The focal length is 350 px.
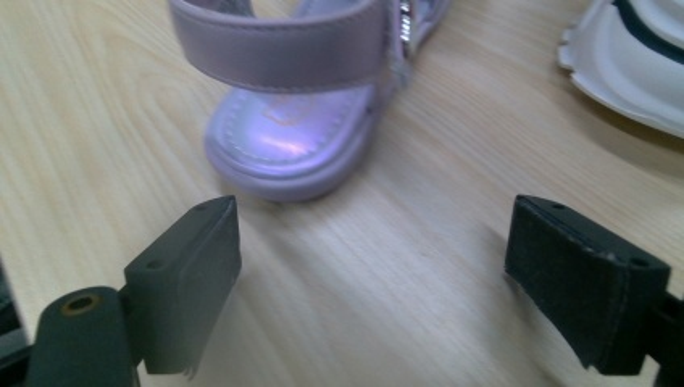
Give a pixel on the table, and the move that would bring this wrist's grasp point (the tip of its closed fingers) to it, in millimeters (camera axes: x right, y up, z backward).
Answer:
(339, 321), offset (-9, -28, 18)

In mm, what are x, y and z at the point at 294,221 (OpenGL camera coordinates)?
(-15, -9, -111)

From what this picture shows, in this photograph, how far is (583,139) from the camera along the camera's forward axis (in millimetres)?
122

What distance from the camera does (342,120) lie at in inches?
4.39

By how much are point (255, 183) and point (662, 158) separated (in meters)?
0.134

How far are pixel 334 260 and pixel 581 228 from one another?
6.2 centimetres

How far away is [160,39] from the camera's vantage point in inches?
6.51

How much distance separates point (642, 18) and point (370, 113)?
8.7 cm

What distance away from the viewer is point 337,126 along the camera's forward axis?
0.363 ft

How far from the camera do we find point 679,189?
11.0cm

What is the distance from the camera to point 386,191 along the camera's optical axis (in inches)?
4.55

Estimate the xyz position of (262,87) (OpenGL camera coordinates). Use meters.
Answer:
(-0.018, 0.023, -0.077)

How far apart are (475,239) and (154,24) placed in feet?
0.579

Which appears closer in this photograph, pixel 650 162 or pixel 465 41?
pixel 650 162

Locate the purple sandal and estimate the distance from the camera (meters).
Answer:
[299, 137], 0.109 meters

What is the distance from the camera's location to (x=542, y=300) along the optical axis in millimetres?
75

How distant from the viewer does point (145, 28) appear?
0.170 meters

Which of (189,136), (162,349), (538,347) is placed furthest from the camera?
(189,136)

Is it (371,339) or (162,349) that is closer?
(162,349)
